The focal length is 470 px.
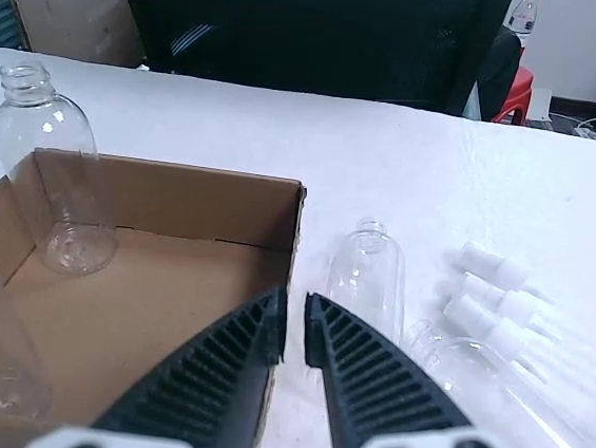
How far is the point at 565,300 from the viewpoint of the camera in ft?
0.912

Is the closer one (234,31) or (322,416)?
(322,416)

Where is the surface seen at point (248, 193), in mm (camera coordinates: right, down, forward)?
(-27, -17, 263)

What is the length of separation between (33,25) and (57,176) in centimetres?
98.9

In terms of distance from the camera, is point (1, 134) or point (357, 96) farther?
point (357, 96)

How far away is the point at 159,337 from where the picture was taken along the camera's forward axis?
0.238 meters

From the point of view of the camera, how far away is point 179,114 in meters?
0.406

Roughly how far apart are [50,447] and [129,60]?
1.501 meters

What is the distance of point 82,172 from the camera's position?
23.8 cm

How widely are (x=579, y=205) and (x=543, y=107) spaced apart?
1843mm

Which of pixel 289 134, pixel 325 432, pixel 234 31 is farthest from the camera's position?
pixel 234 31

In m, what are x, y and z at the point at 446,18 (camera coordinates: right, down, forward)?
(0.156, -0.215, 0.500)

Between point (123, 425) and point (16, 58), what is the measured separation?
1.574 ft

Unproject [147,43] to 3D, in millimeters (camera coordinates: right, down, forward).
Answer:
(-197, -235, 637)

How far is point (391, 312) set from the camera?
0.857 ft

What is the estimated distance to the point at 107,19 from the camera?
1.276 metres

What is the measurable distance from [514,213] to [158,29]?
18.92 inches

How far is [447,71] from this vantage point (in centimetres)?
54.8

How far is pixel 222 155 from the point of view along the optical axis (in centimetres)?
36.5

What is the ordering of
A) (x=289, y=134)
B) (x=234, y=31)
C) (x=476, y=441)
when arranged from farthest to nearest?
(x=234, y=31), (x=289, y=134), (x=476, y=441)

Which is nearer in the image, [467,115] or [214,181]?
[214,181]

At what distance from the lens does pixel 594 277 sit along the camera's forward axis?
295mm

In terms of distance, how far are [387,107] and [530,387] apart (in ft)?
0.938
